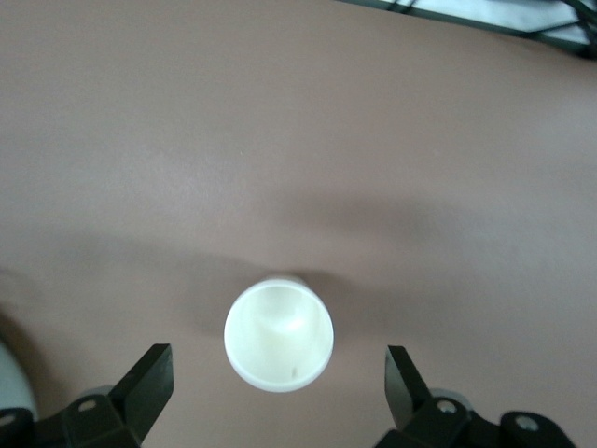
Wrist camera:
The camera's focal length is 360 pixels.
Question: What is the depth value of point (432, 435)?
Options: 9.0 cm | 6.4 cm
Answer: 9.0 cm

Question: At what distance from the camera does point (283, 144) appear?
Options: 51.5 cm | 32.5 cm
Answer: 32.5 cm

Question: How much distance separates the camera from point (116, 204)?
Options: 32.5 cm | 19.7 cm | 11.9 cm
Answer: 32.5 cm

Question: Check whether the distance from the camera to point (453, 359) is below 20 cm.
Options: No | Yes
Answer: No

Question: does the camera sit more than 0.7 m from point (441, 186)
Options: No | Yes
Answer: No

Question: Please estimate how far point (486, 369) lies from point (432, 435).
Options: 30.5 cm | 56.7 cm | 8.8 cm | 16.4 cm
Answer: 30.5 cm

